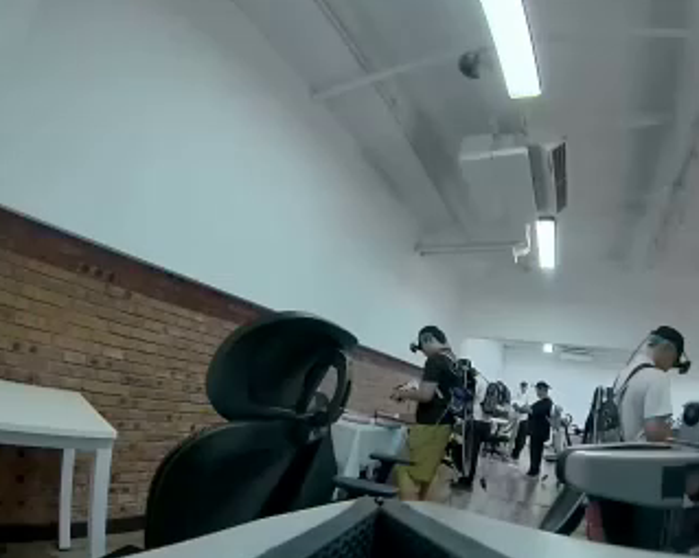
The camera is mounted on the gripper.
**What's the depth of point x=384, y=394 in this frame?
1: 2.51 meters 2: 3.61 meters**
2

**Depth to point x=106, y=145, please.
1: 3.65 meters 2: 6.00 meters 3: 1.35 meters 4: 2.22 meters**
3

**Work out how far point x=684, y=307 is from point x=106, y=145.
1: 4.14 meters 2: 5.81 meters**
2

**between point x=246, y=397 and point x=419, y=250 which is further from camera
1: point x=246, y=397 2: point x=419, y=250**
2

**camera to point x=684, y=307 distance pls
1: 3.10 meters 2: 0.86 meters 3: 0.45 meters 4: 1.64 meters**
1

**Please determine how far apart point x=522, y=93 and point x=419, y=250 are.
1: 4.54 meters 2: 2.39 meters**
2

